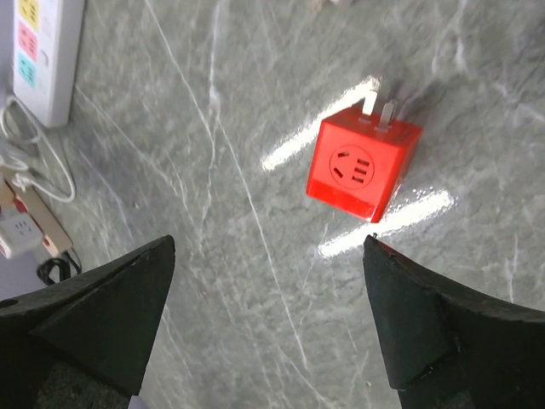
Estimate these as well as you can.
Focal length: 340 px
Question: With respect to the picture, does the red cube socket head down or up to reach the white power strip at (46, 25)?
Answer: up

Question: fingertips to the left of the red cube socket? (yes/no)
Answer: Yes

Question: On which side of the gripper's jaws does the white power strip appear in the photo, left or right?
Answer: left

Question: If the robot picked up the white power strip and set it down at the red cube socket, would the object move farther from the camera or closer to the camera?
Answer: closer

